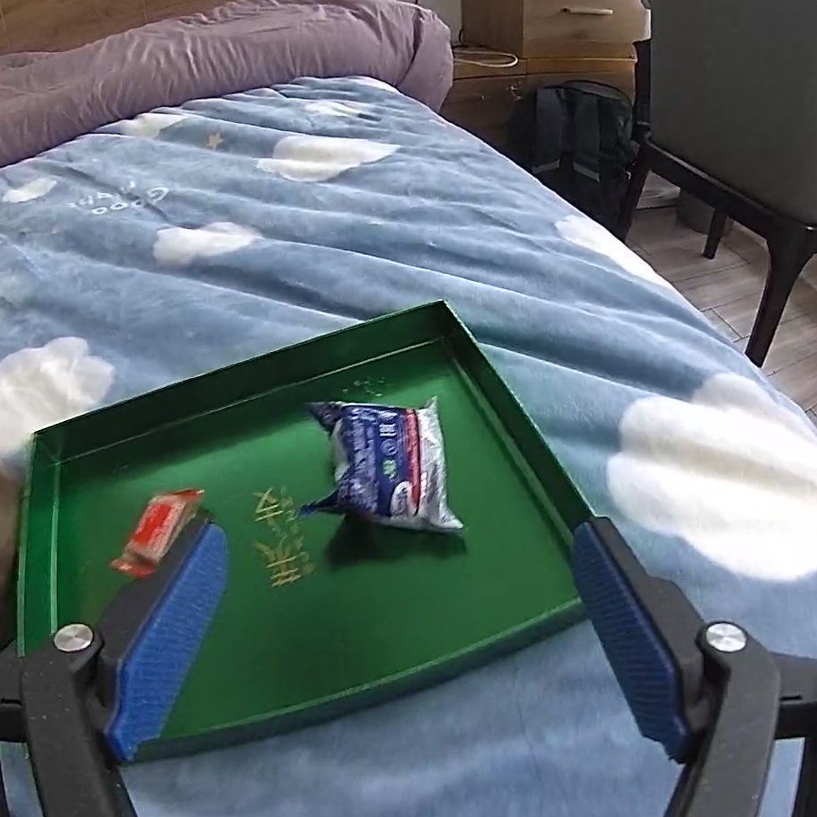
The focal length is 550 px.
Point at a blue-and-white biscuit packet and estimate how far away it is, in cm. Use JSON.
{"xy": [388, 451], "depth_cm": 27.2}
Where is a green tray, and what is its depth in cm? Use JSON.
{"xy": [338, 613], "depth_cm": 25.4}
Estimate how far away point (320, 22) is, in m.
0.979
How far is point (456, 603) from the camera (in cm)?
25.3
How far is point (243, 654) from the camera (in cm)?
24.0
